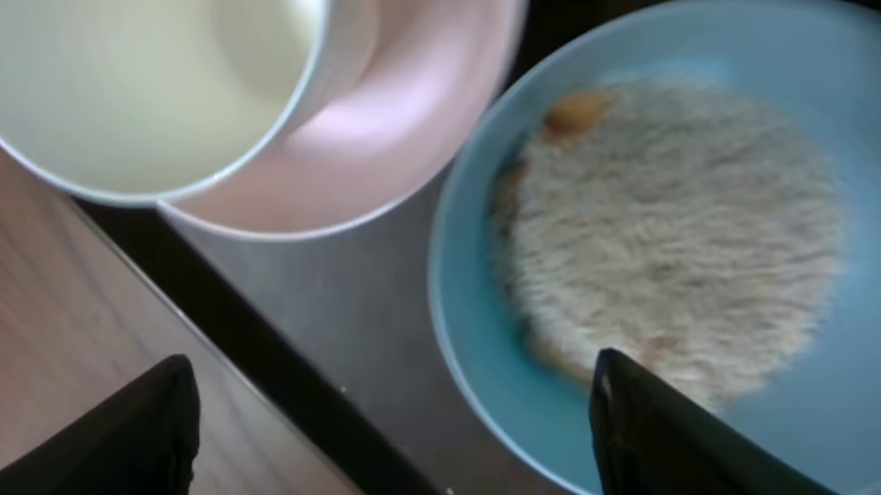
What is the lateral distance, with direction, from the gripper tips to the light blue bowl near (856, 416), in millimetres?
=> 119 millimetres to the right
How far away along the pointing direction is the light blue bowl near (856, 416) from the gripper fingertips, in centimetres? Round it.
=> roughly 4 centimetres
